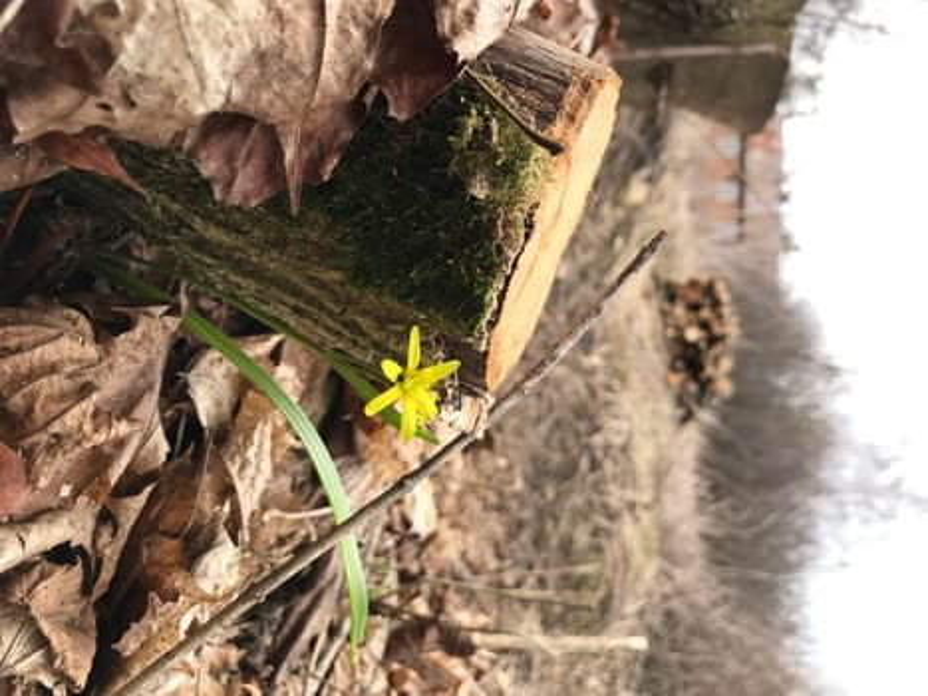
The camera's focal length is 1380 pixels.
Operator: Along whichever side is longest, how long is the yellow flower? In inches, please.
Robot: 1.1
